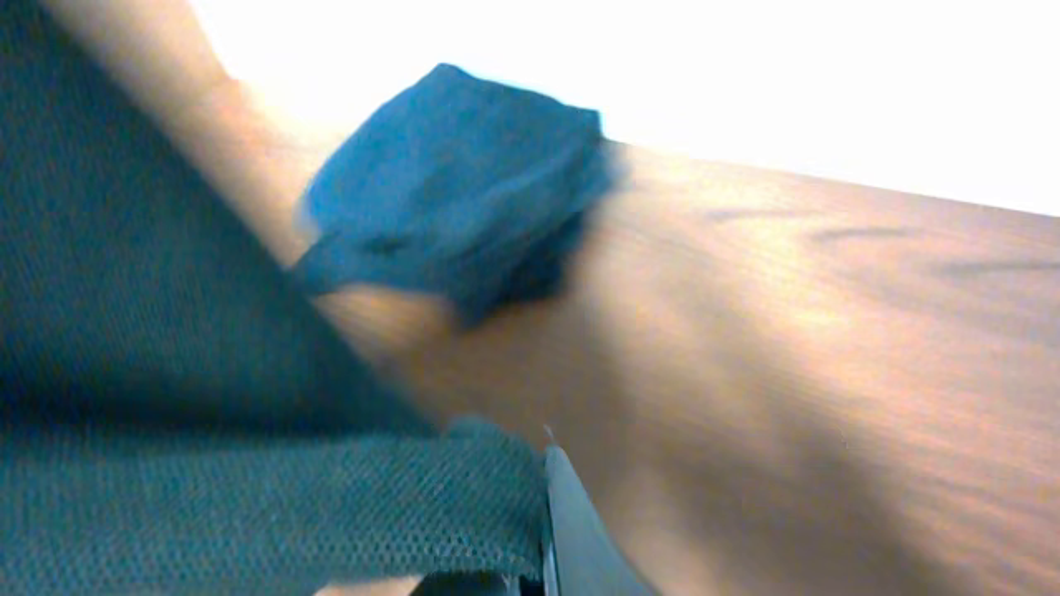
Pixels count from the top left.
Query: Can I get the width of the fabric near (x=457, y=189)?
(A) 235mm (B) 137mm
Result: A
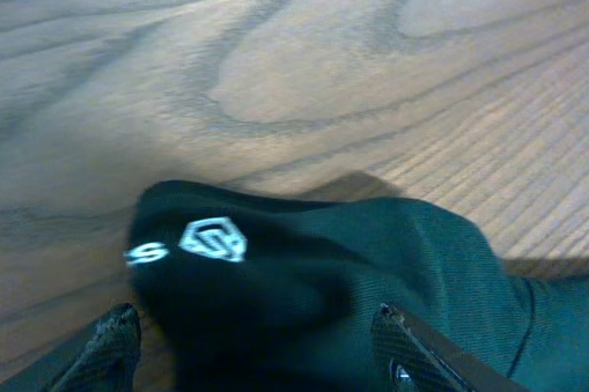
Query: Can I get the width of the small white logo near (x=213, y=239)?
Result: 12mm
